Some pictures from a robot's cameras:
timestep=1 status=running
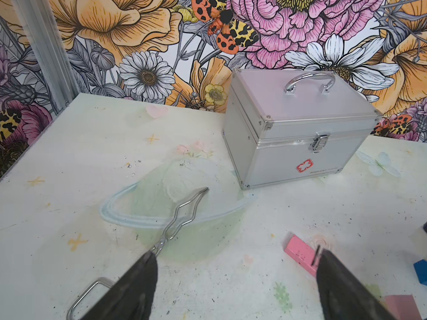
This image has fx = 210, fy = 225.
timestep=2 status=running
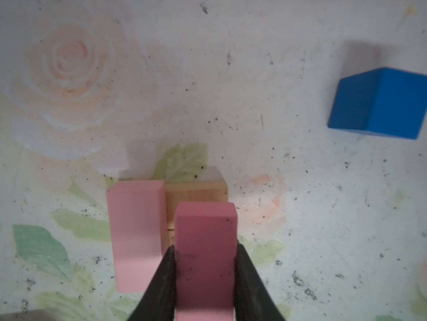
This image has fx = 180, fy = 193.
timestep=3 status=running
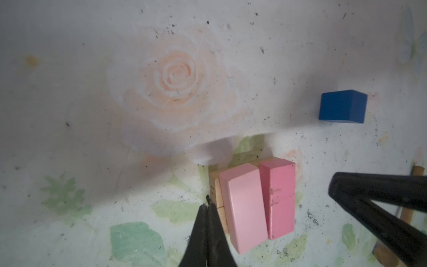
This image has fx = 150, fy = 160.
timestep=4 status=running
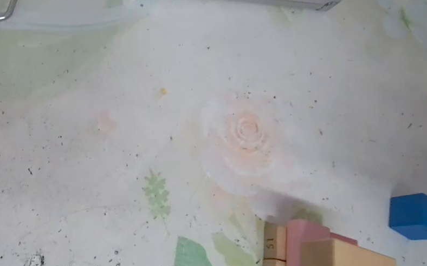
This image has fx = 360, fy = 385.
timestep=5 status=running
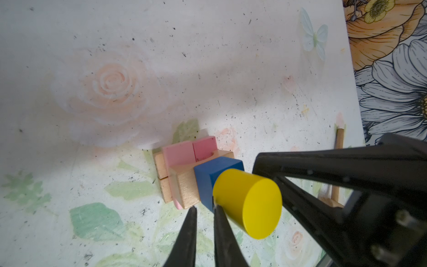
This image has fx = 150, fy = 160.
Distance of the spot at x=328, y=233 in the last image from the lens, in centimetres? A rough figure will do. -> 9 centimetres
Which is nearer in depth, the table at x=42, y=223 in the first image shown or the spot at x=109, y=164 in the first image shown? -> the table at x=42, y=223 in the first image shown
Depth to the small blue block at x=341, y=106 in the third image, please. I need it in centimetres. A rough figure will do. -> 16 centimetres
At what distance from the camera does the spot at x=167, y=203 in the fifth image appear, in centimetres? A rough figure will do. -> 16 centimetres
